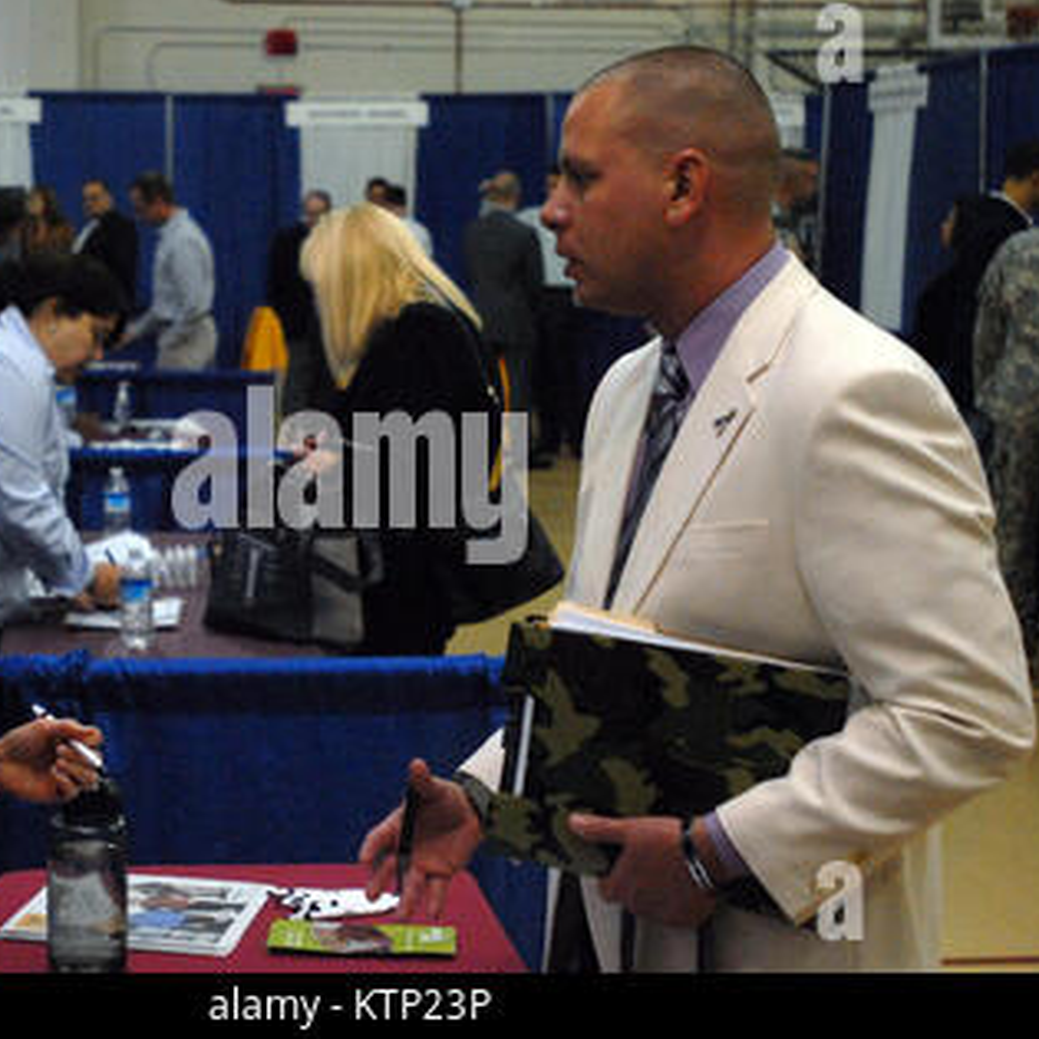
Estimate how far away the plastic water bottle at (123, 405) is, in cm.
708.6
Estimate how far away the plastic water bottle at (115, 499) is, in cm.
476.2
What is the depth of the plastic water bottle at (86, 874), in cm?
169.5
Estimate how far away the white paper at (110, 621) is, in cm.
362.5
